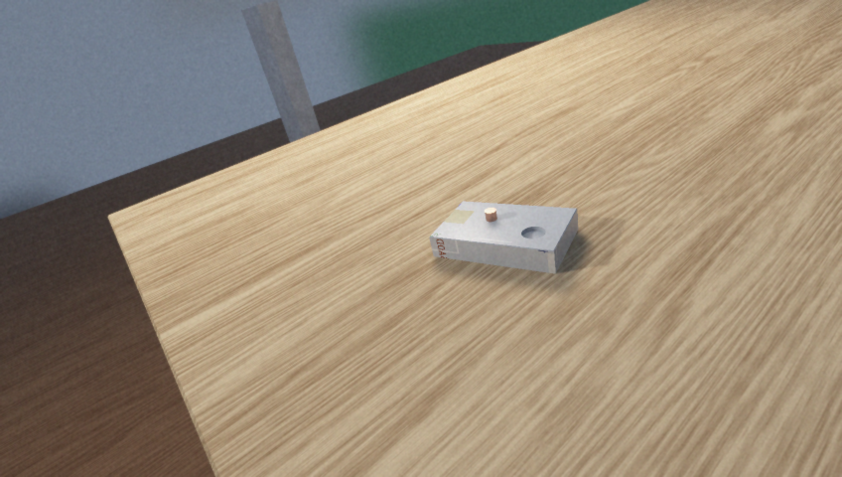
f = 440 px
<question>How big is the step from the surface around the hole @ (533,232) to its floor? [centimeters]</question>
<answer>0.3</answer>
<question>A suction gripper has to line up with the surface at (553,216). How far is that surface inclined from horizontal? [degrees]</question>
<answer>0</answer>
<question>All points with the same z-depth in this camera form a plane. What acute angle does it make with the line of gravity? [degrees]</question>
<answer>29</answer>
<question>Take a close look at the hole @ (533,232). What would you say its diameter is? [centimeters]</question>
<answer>1.5</answer>
